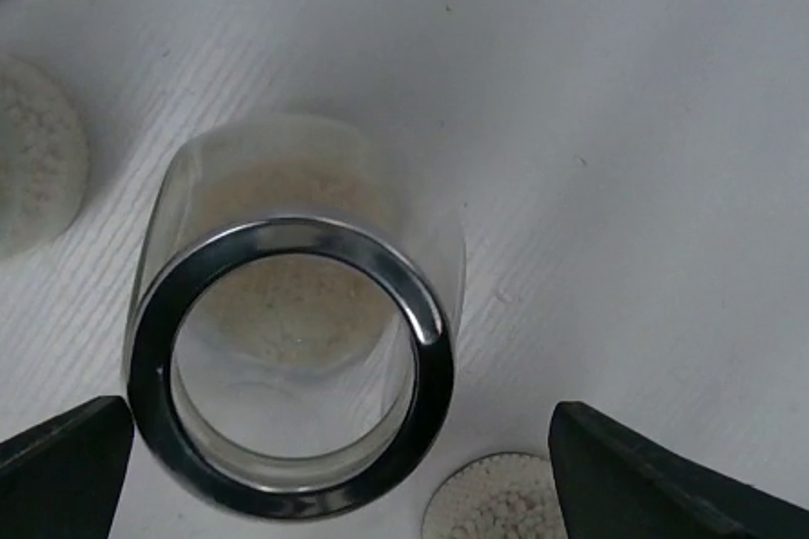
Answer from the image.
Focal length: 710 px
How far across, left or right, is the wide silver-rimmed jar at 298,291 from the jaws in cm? 1.8 left
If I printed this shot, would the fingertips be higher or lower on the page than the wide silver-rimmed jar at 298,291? lower
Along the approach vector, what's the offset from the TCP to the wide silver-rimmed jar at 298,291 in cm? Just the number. 8.6
